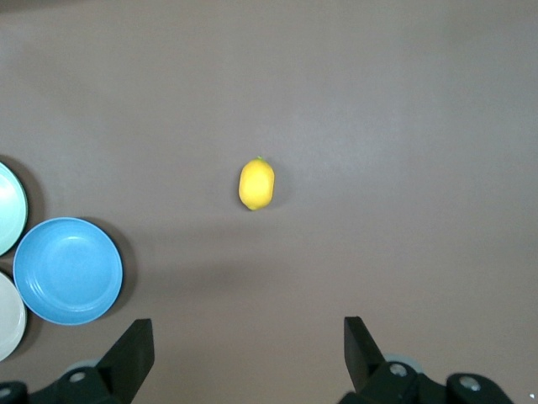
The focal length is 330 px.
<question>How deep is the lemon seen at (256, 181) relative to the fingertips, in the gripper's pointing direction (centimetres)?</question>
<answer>37.7 centimetres.</answer>
